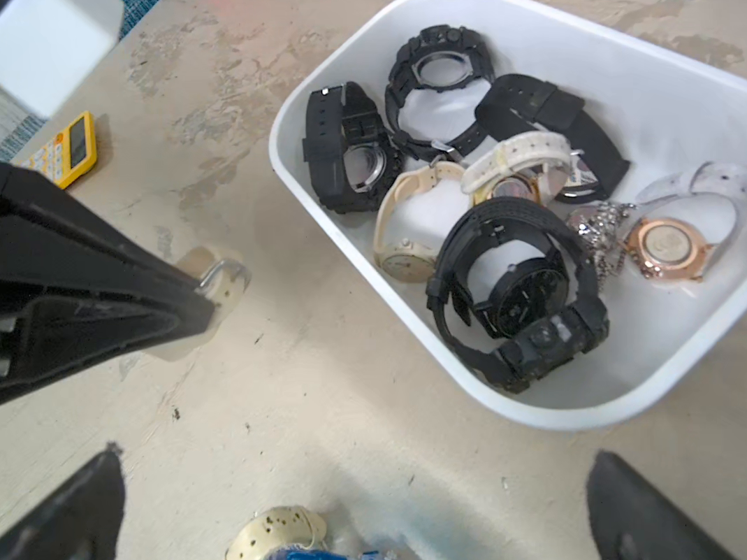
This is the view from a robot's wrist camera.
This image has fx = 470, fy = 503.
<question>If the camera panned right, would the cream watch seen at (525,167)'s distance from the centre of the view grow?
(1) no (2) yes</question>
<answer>(1) no</answer>
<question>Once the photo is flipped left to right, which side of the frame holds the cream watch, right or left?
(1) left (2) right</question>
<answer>(1) left</answer>
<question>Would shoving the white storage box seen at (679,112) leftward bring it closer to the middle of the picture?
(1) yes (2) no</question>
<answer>(1) yes</answer>
